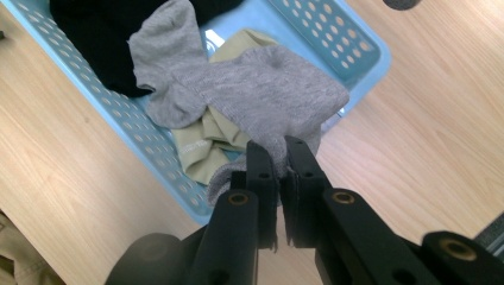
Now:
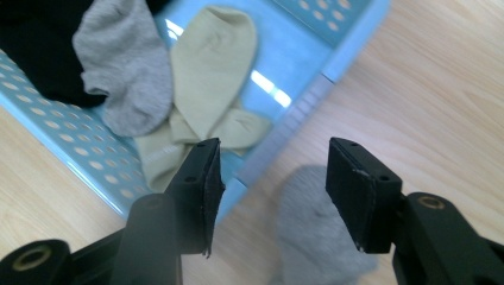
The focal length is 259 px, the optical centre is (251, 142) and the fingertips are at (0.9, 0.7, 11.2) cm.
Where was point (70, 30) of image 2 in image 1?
[127, 30]
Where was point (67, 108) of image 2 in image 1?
[119, 97]
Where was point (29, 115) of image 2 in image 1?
[102, 104]
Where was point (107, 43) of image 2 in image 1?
[159, 48]
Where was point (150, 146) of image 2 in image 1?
[185, 138]
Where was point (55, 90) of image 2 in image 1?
[114, 83]
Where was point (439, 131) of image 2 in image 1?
[412, 158]
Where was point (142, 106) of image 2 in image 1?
[181, 104]
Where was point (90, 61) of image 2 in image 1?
[141, 59]
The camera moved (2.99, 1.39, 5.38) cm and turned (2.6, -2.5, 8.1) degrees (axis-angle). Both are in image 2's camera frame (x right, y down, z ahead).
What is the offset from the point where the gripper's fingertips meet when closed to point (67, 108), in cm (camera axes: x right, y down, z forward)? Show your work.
Match in image 1: (119, 97)
Lens distortion: small
With the camera's turn undone = (119, 97) rotated by (-2.6, 2.5, -8.1) degrees = (130, 128)
Parallax in x = 130 - 67 = 63 px
Pixels from centre = 130 - 251 = -121 px
Depth = (focal length * move right - pixels from centre * move ahead) / parallax = (259 * 2.99 - (-121) * 5.38) / 63 = (774.41 - (-650.98)) / 63 = 1425.39 / 63 = 22.6 cm
Right of the camera ≈ -16.3 cm
Down from the camera ≈ -2.9 cm
From the fingertips = (right, down, depth) - fingertips = (-16.3, -2.9, 22.6) - (0.9, 0.7, 11.2) = (-17.2, -3.6, 11.4) cm
Between the fingers? no
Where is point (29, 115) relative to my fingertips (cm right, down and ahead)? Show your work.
Match in image 1: (102, 104)
Lens distortion: small
With the camera's turn undone = (102, 104) rotated by (-2.6, 2.5, -8.1) degrees = (114, 137)
Parallax in x = 114 - 29 = 85 px
Pixels from centre = 114 - 251 = -137 px
Depth = (focal length * move right - pixels from centre * move ahead) / parallax = (259 * 2.99 - (-137) * 5.38) / 85 = (774.41 - (-737.06)) / 85 = 1511.47 / 85 = 17.8 cm
Right of the camera ≈ -15.4 cm
Down from the camera ≈ -1.8 cm
From the fingertips = (right, down, depth) - fingertips = (-15.4, -1.8, 17.8) - (0.9, 0.7, 11.2) = (-16.3, -2.5, 6.6) cm
Between the fingers? no
